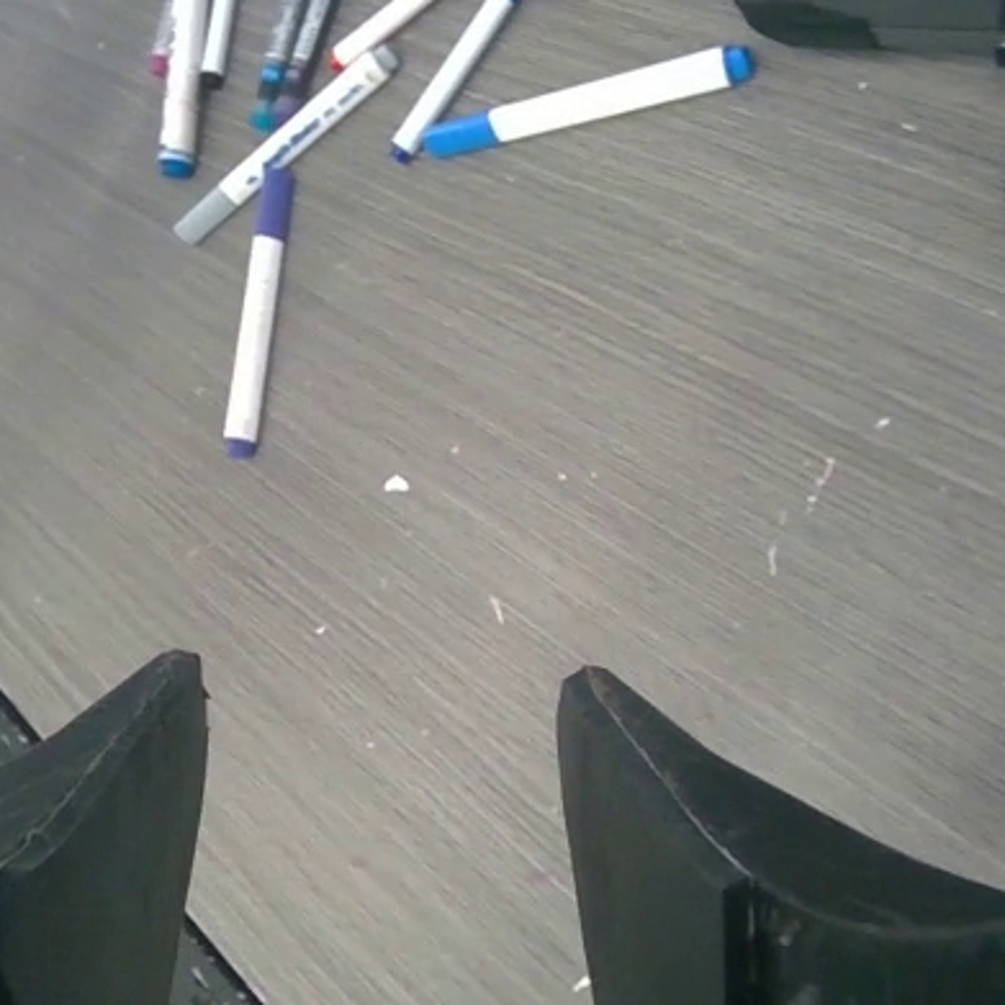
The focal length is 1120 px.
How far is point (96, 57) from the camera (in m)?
0.557
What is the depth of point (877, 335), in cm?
32.9
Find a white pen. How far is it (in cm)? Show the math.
Location: (348, 91)
Opposite edges: (178, 236), (391, 53)
Size in pixels = √((391 − 178)² + (236 − 53)²) = 281 px
Actual size ≈ 12.1 cm
Depth = focal length × actual size ÷ size in pixels = 1120 × 12.1 ÷ 281 = 48.2 cm
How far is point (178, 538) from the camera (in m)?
0.477
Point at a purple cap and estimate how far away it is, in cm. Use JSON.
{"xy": [273, 222], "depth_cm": 46.3}
